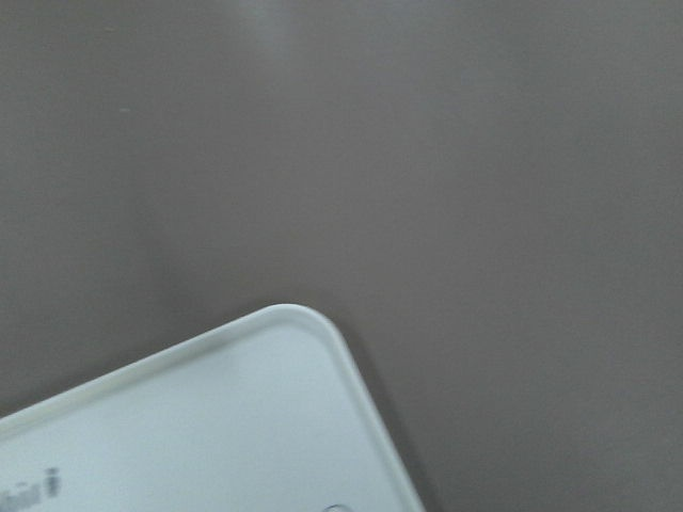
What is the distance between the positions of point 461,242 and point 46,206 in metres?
0.266

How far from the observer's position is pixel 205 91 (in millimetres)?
329

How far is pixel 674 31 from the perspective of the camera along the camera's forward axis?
13.70 inches

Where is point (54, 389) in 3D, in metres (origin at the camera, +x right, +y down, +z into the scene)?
(-0.174, 0.079, 0.299)

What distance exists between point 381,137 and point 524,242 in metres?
0.116

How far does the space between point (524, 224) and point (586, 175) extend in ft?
0.181

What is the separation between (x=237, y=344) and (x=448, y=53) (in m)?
0.239

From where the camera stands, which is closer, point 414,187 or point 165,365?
point 165,365

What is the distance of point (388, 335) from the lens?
309 millimetres

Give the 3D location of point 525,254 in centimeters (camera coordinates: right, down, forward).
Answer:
(11.8, -0.3, 32.0)

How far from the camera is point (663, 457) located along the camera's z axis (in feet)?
0.997

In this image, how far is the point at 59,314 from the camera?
0.306 metres

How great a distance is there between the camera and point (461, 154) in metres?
0.329

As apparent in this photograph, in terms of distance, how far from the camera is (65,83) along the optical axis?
0.327m

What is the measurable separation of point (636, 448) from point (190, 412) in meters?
0.273

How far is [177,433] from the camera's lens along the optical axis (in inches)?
11.65

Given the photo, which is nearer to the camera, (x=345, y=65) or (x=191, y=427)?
(x=191, y=427)

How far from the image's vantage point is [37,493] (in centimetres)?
28.9

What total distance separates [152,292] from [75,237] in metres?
0.061

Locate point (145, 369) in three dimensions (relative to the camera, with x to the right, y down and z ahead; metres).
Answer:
(-0.118, 0.067, 0.299)
